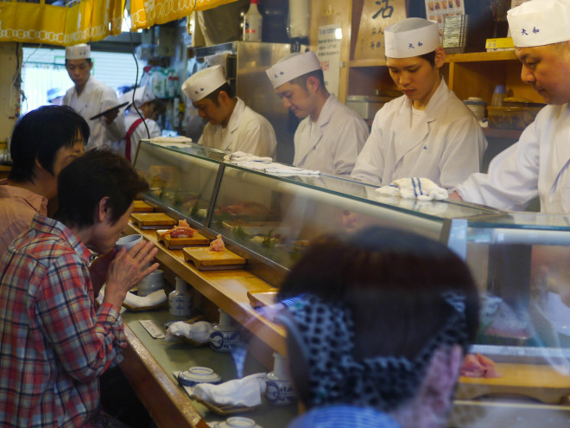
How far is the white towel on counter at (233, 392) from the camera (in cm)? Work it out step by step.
Endpoints: (193, 396), (265, 383)
Real size: about 20.3 cm
Size in the image = sqrt((265 - 193)^2 + (396 - 383)^2) = 73 px
Focal length: about 740 px
Distance = focal length * real size / size in the image = 740 * 20.3 / 73 = 205.8 cm
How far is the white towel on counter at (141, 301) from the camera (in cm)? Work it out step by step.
Endpoints: (123, 301), (167, 298)
Real size: about 18.5 cm
Size in the image = sqrt((167 - 123)^2 + (301 - 298)^2) = 44 px
Distance = focal length * real size / size in the image = 740 * 18.5 / 44 = 311.1 cm
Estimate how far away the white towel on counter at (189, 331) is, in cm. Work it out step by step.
Endpoints: (165, 332), (212, 331)
Real size: about 16.7 cm
Size in the image = sqrt((212 - 165)^2 + (332 - 331)^2) = 47 px
Distance = focal length * real size / size in the image = 740 * 16.7 / 47 = 262.9 cm
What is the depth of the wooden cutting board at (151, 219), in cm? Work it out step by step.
Endpoints: (132, 222), (176, 221)
Real size: about 23.0 cm
Size in the image = sqrt((176 - 132)^2 + (222 - 221)^2) = 44 px
Distance = focal length * real size / size in the image = 740 * 23.0 / 44 = 386.8 cm
